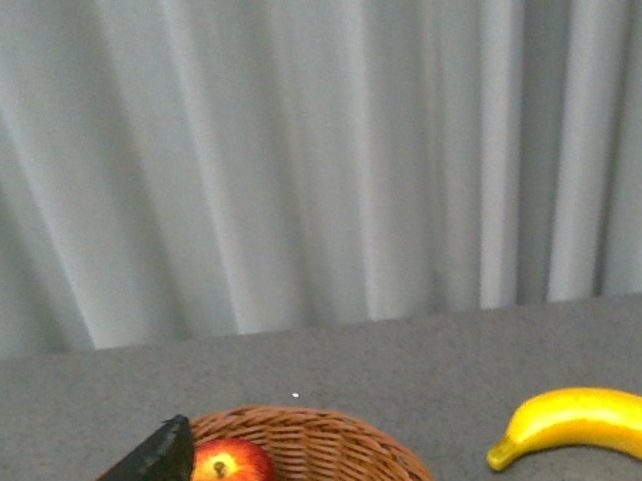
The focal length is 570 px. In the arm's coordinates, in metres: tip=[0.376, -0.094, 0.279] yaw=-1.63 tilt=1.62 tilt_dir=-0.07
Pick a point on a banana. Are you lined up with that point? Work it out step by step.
Banana: at (598, 417)
Going straight down, the gripper lands: below the picture
Offset right in the picture ≈ 0.152 m
Offset up in the picture ≈ 0.251 m
Picture right, in the arm's axes = (cos(yaw), sin(yaw)) = (cos(-1.63), sin(-1.63)) = (-0.059, -0.998)
Picture up, in the arm's axes = (-sin(yaw), cos(yaw)) = (0.998, -0.059)
Move = offset right × picture right + offset up × picture up = 0.152 × (-0.059, -0.998) + 0.251 × (0.998, -0.059) = (0.242, -0.167) m
Goal = tip + move = (0.376, -0.094) + (0.242, -0.167) = (0.618, -0.261) m
Distance to move = √(0.242² + (-0.167)²) = 0.294 m
Lined up (within 0.02 m)? 0.294 ≥ 0.02, so no
